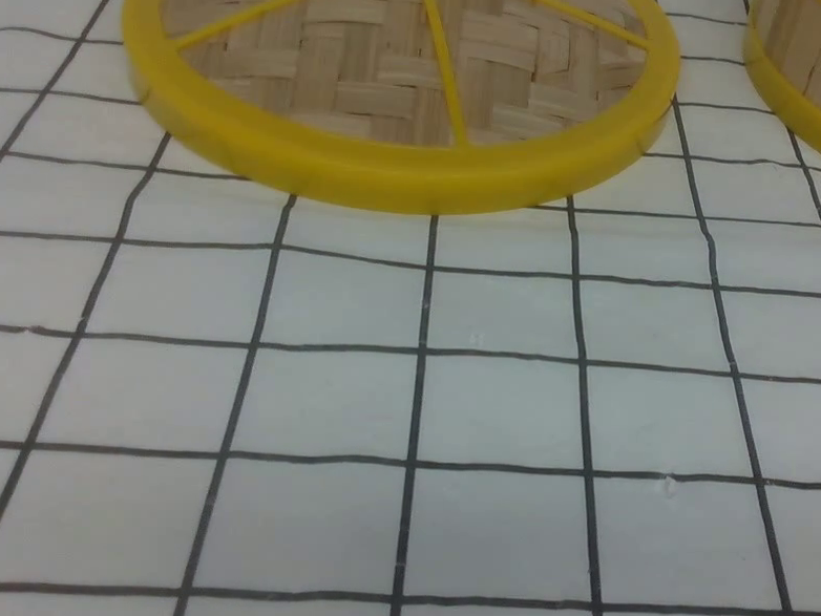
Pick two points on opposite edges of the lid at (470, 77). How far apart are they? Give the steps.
Real span ~ 21.4 cm
Opposite edges: (132, 77), (677, 77)
Span in the image = 677 - 132 = 545 px
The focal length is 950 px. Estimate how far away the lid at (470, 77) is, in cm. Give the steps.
Depth = focal length * real span / span in the image = 950 * 21.4 / 545 = 37.3 cm
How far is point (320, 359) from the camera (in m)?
0.285
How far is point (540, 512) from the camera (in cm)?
25.7
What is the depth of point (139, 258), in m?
0.304
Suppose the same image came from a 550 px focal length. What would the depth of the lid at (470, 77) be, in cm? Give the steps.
Depth = focal length * real span / span in the image = 550 * 21.4 / 545 = 21.6 cm
